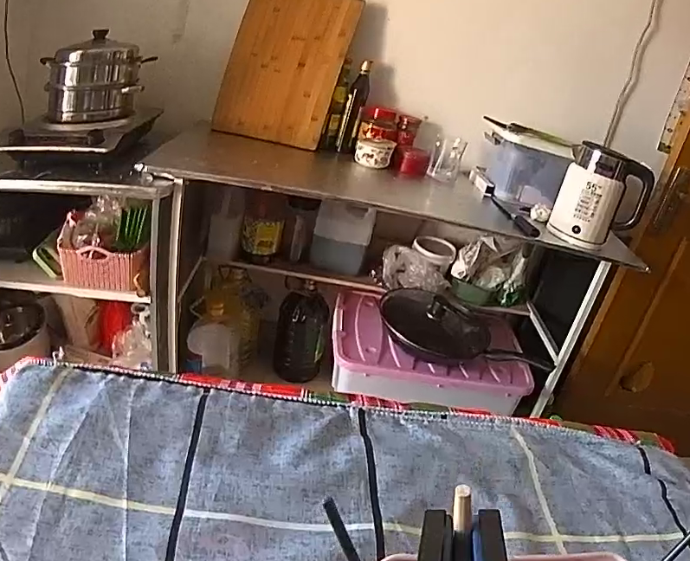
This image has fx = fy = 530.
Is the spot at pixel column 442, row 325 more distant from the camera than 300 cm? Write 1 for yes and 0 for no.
0

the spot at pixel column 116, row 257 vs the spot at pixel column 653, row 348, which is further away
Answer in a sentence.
In terms of distance to the camera, between the spot at pixel column 116, row 257 and the spot at pixel column 653, row 348 the larger belongs to the spot at pixel column 653, row 348.

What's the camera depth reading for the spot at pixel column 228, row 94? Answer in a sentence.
The distance between the lens and the spot at pixel column 228, row 94 is 140 cm.

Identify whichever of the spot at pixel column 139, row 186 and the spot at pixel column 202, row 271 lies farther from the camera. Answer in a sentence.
Of the spot at pixel column 139, row 186 and the spot at pixel column 202, row 271, the one with the larger depth is the spot at pixel column 202, row 271.

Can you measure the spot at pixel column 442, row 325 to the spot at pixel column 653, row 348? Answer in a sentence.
The Euclidean distance from the spot at pixel column 442, row 325 to the spot at pixel column 653, row 348 measures 69 cm.

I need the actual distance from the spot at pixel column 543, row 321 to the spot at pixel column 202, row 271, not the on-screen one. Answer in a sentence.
The estimated distance from the spot at pixel column 202, row 271 to the spot at pixel column 543, row 321 is 101 cm.

